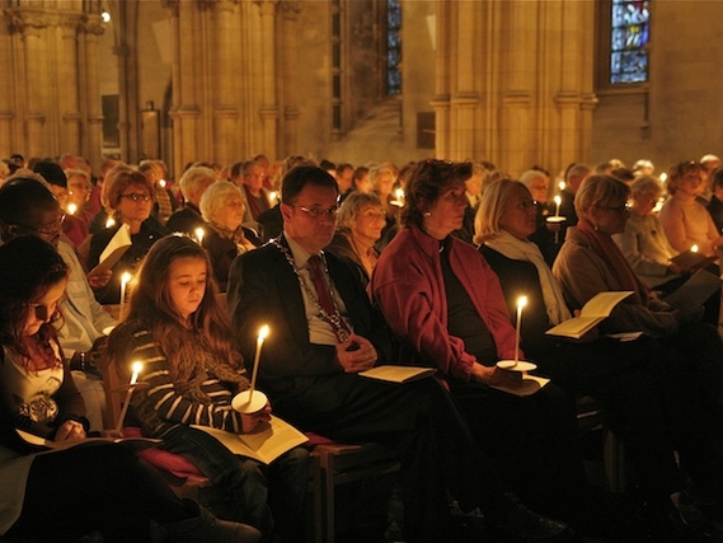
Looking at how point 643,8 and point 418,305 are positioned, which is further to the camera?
point 643,8

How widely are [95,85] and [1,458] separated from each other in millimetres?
24961

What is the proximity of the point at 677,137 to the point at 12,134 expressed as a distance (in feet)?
50.6

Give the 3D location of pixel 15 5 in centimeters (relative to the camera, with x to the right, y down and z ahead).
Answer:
(-795, -611, 2702)

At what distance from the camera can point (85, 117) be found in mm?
27881

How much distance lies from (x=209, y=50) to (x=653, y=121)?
7.81m

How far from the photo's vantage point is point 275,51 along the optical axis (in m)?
20.6

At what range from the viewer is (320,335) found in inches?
201

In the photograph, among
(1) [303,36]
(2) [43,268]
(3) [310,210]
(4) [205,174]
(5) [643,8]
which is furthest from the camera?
(1) [303,36]

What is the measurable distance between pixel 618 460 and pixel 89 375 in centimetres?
257

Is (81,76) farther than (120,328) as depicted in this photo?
Yes

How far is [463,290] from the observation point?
5643 millimetres

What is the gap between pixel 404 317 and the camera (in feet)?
17.7

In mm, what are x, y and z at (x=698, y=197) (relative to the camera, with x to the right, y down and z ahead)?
(3153, -690, 10915)

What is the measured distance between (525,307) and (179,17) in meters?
15.5

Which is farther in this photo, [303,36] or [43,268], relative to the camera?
[303,36]

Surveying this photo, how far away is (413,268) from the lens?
5.49 metres

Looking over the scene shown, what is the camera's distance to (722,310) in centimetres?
876

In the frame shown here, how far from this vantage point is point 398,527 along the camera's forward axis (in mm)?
5518

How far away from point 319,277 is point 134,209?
223cm

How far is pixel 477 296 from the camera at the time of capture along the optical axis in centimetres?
567

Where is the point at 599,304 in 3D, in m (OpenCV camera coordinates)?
(1.15, 0.16, 5.64)

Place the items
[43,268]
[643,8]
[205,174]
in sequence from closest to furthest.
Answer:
[43,268] → [205,174] → [643,8]
